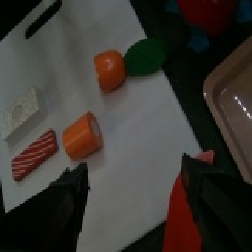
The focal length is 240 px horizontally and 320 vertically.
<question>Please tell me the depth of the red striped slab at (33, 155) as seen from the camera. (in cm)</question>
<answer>35.3 cm</answer>
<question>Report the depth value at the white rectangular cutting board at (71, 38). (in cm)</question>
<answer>41.1 cm</answer>
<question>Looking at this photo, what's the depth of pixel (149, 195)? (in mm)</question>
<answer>285 mm</answer>
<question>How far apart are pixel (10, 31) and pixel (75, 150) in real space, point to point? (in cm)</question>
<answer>29.5 cm</answer>
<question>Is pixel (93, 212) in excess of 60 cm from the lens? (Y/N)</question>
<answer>N</answer>
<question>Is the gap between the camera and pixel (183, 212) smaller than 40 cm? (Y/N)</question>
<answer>Y</answer>
